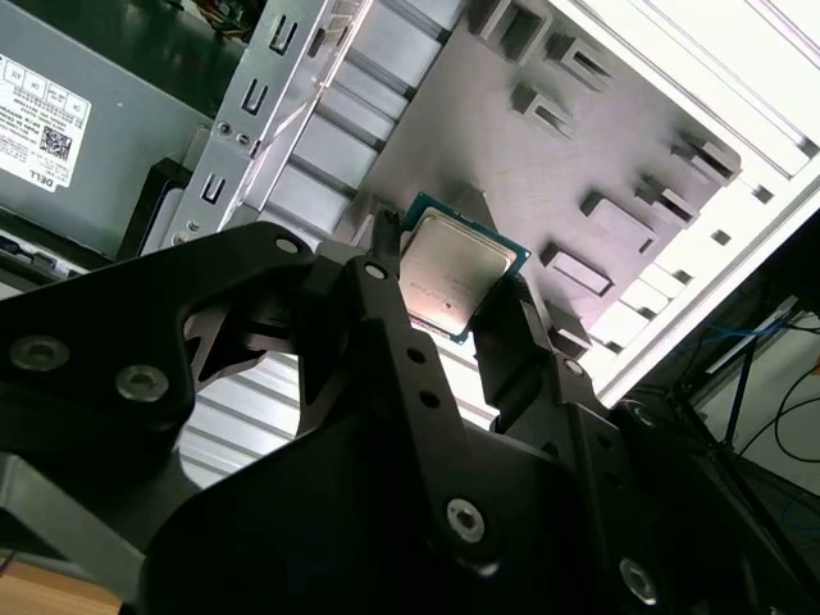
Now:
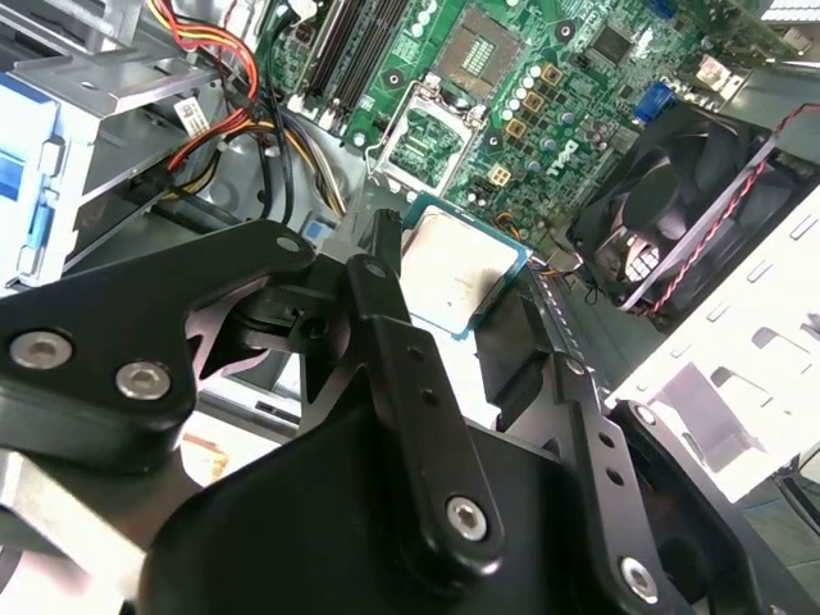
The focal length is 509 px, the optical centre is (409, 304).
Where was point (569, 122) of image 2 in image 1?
out of view
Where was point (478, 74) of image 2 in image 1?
out of view
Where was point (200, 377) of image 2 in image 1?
on the gripper
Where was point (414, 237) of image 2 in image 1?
moved
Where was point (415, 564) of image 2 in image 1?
on the gripper
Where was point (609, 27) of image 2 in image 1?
out of view
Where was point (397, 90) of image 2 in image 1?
out of view
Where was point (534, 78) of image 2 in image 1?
out of view
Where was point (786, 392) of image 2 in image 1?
[630, 279]
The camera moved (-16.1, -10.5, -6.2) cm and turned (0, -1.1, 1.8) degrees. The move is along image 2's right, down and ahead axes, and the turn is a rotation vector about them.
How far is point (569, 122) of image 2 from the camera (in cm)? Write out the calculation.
In image 1: out of view, so can't triangulate
Depth ~ 31.7 cm
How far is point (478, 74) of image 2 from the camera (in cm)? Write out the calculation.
In image 1: out of view, so can't triangulate
Depth ~ 31.0 cm
